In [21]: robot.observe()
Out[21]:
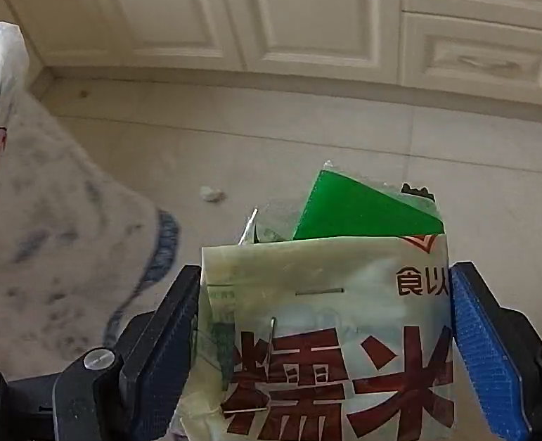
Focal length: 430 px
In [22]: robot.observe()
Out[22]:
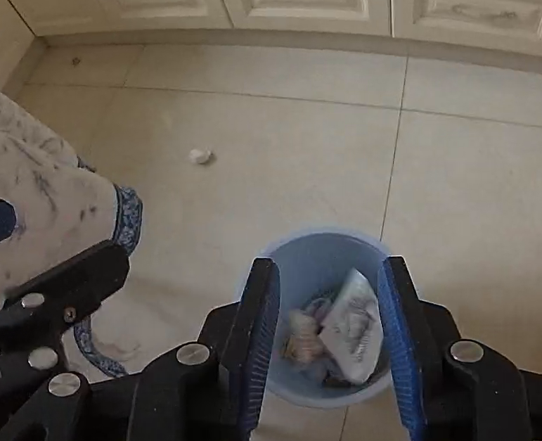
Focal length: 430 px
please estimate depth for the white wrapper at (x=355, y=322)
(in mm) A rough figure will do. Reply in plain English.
That's 711 mm.
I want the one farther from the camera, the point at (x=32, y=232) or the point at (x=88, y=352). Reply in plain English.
The point at (x=88, y=352) is further.
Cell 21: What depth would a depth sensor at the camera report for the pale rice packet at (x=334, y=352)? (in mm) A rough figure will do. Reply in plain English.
97 mm from the camera.
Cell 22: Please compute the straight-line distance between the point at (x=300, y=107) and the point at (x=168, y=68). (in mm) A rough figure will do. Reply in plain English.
About 419 mm apart.
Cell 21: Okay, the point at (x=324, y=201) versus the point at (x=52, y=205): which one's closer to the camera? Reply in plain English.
The point at (x=324, y=201), I think.
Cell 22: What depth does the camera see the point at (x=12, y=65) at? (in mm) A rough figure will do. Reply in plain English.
1202 mm or so.
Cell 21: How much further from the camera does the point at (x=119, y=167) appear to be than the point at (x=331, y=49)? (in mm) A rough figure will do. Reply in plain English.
About 176 mm.
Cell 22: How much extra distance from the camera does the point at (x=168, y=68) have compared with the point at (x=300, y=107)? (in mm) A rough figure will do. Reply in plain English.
Something like 152 mm.
